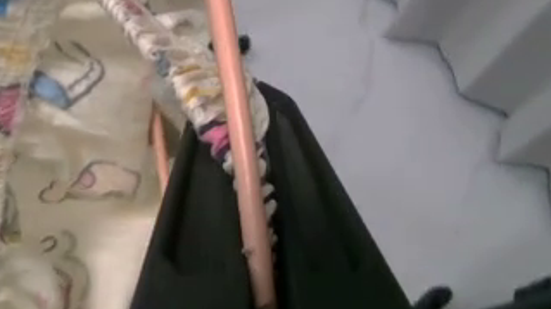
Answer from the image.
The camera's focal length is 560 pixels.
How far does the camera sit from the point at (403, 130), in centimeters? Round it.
About 141 cm.
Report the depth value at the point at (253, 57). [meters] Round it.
Close to 1.38 m.
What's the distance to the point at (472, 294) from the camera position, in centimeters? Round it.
About 128 cm.
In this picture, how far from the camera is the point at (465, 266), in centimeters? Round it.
Depth: 130 cm.
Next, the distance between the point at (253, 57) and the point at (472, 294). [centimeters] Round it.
Straight line: 72 cm.
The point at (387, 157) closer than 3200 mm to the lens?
Yes.
